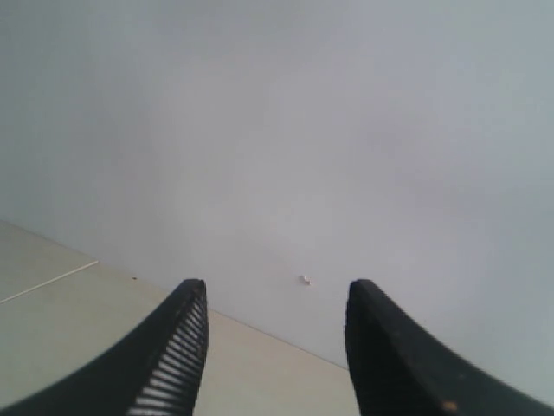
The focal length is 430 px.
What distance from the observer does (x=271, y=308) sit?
0.694 meters

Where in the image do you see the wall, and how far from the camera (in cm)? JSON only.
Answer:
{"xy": [346, 131], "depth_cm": 54.1}

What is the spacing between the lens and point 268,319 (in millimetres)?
704

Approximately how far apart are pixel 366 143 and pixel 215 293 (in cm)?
38.8

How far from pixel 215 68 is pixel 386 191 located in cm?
29.4

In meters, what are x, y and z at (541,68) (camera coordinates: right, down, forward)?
(0.262, -0.119, 0.424)

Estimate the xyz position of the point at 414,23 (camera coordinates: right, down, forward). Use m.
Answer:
(0.150, -0.180, 0.467)

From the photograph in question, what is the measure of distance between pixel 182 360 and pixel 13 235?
1.076 m

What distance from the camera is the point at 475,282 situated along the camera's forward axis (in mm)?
519

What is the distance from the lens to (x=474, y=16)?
0.438 meters

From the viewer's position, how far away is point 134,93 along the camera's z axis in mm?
700

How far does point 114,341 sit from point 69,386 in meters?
0.667

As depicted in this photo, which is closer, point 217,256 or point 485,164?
point 485,164

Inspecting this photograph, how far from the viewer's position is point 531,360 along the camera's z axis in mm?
511

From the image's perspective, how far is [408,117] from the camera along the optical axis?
0.499 meters

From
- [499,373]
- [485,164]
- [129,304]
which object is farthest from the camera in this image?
[129,304]

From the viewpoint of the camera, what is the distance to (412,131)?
1.647 ft

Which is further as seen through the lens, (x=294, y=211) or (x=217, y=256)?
(x=217, y=256)
